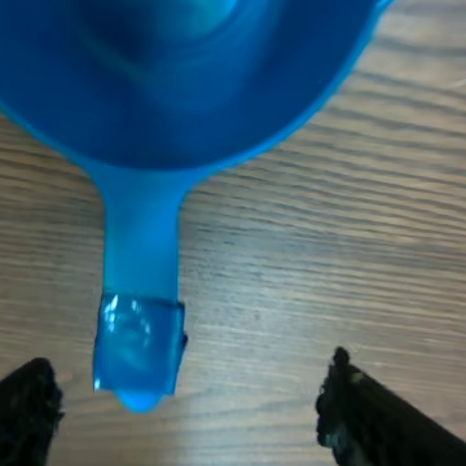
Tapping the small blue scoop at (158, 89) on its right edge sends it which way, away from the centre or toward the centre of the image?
away from the centre
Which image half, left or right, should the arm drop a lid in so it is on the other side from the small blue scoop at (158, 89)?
right
